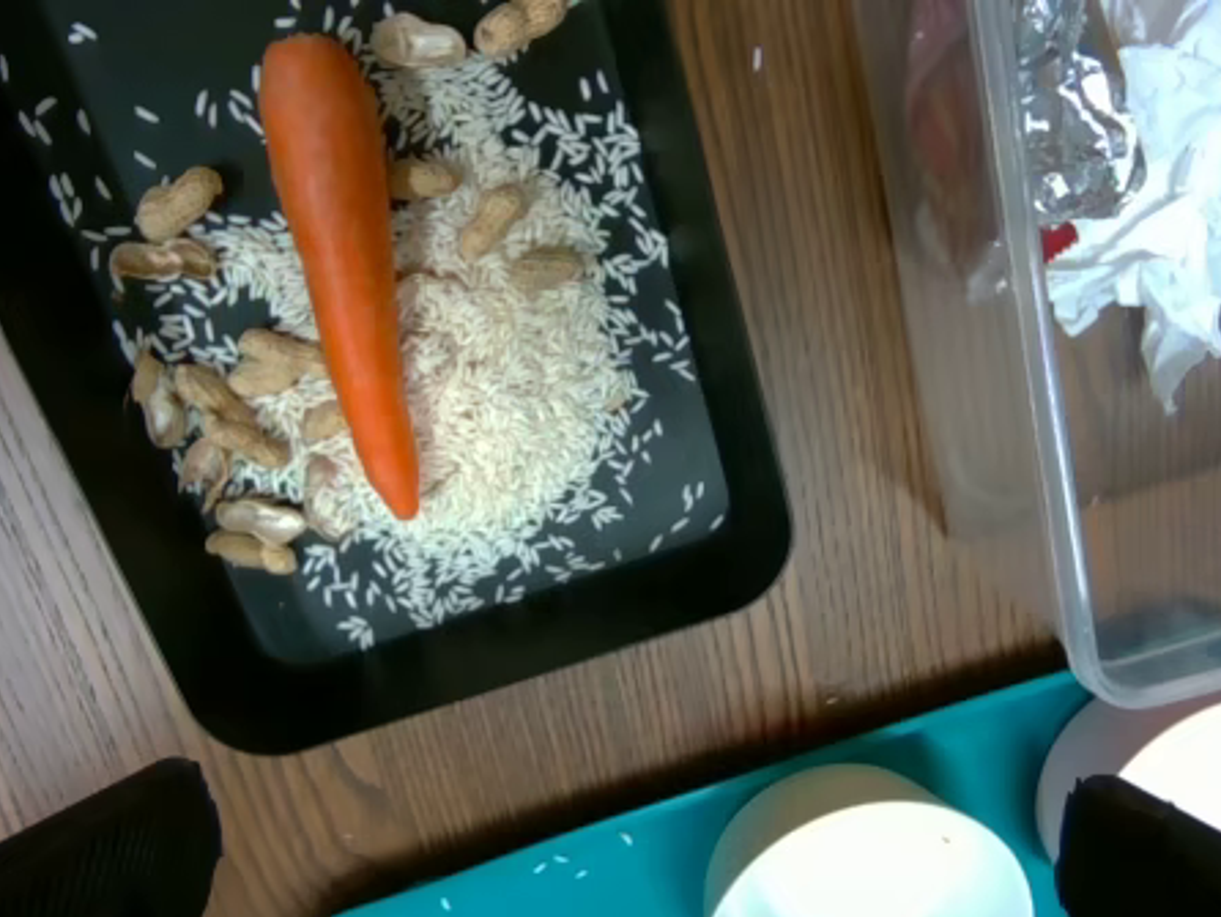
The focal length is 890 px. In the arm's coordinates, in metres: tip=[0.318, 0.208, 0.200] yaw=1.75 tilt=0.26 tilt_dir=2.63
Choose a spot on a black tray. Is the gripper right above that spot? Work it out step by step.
Black tray: pixel (275, 682)
Where the gripper would land: (536, 444)
Offset right in the image ≈ -0.087 m
Offset up in the image ≈ -0.078 m
Image right, in the arm's axes = (cos(yaw), sin(yaw)) = (cos(1.75), sin(1.75)) = (-0.178, 0.984)
Image up, in the arm's axes = (-sin(yaw), cos(yaw)) = (-0.984, -0.178)
Move = offset right × image right + offset up × image up = -0.087 × (-0.178, 0.984) + (-0.078) × (-0.984, -0.178) = (0.092, -0.072) m
New position = tip + move = (0.318, 0.208) + (0.092, -0.072) = (0.410, 0.136) m
Length of the move = √(0.092² + (-0.072)²) = 0.117 m
Lined up (within 0.02 m)? 0.117 ≥ 0.02, so no
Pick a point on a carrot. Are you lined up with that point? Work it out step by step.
Carrot: pixel (318, 99)
Where the gripper would land: (536, 444)
Offset right in the image ≈ -0.055 m
Offset up in the image ≈ 0.096 m
Image right, in the arm's axes = (cos(yaw), sin(yaw)) = (cos(1.75), sin(1.75)) = (-0.178, 0.984)
Image up, in the arm's axes = (-sin(yaw), cos(yaw)) = (-0.984, -0.178)
Move = offset right × image right + offset up × image up = -0.055 × (-0.178, 0.984) + 0.096 × (-0.984, -0.178) = (-0.085, -0.071) m
New position = tip + move = (0.318, 0.208) + (-0.085, -0.071) = (0.233, 0.137) m
Length of the move = √((-0.085)² + (-0.071)²) = 0.111 m
Lined up (within 0.02 m)? 0.111 ≥ 0.02, so no
